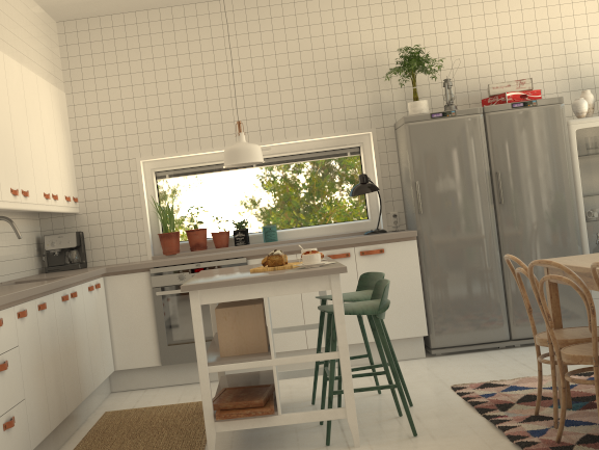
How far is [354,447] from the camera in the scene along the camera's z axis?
4429mm

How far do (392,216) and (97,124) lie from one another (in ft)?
8.01

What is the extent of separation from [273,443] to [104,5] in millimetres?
3806

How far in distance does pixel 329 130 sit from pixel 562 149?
1.71m

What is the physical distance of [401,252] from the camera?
6731mm

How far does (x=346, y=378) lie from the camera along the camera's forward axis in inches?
174

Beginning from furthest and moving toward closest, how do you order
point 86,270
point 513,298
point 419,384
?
point 513,298 > point 86,270 > point 419,384

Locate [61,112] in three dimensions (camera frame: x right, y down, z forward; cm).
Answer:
(-182, -86, 694)

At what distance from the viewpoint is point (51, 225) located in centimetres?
719

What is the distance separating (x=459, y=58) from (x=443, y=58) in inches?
8.8

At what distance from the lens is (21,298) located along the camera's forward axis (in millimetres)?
4286

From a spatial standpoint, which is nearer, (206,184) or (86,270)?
(86,270)

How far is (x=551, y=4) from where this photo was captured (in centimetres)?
733

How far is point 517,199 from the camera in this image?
680 centimetres

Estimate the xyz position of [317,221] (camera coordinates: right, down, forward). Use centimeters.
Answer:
(14, -2, 744)

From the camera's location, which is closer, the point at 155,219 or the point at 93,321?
the point at 93,321

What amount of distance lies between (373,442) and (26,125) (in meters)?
3.00

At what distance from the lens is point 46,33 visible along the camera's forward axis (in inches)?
266

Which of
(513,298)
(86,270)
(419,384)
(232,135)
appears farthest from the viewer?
(232,135)

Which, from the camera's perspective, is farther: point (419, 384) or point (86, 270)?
point (86, 270)

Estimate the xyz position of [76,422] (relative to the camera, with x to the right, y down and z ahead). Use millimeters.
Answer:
(-1352, 1198, 5480)

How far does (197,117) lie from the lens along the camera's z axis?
723 cm

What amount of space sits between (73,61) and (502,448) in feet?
15.3
